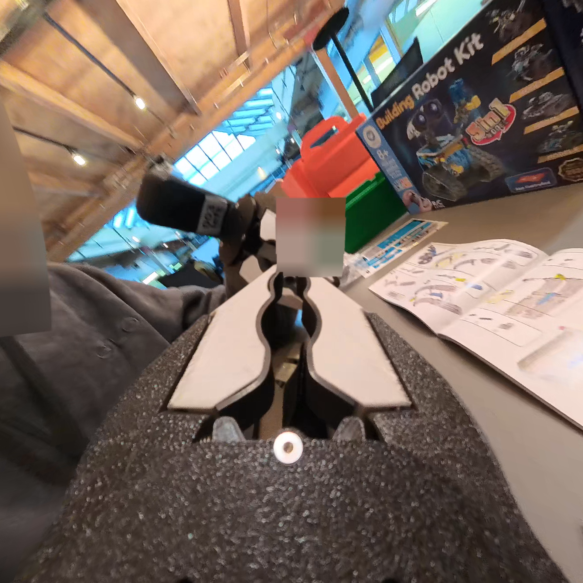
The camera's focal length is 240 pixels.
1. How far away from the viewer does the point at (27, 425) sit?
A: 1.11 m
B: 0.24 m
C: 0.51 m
B
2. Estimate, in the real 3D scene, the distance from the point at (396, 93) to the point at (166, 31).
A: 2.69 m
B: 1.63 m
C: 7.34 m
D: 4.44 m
D
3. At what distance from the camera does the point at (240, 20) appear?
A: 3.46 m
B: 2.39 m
A
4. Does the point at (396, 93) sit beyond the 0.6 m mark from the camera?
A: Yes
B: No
B
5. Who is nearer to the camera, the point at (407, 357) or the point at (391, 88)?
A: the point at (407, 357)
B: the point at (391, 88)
A
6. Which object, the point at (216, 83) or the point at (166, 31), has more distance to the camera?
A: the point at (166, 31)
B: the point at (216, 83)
B
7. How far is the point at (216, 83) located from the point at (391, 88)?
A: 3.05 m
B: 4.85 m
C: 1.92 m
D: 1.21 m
B
